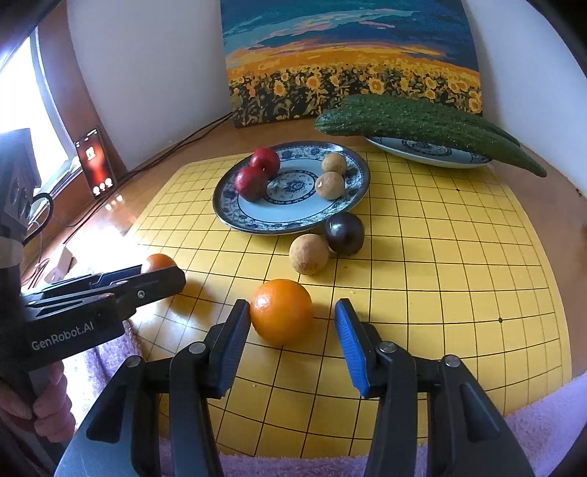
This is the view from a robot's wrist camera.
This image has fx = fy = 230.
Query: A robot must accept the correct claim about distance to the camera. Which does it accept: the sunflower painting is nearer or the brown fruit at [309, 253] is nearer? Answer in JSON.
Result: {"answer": "the brown fruit is nearer"}
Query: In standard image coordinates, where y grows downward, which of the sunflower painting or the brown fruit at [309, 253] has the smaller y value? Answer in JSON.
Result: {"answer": "the sunflower painting"}
